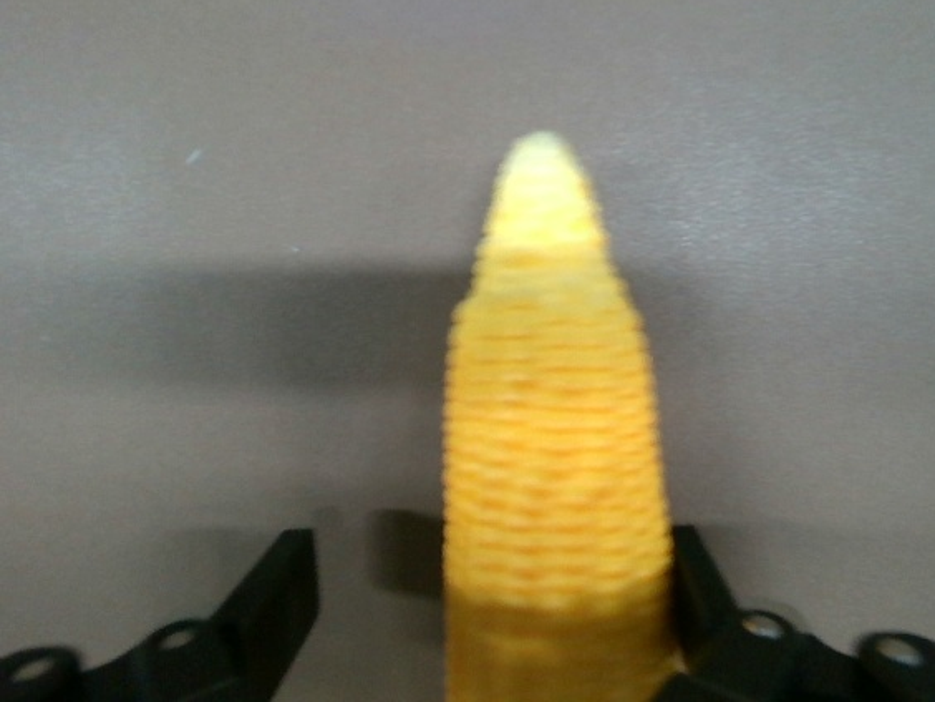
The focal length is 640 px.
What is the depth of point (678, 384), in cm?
14.9
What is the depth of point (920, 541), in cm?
15.0
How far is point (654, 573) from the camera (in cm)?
12.3
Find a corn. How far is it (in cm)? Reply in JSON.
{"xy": [549, 404], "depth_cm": 11.8}
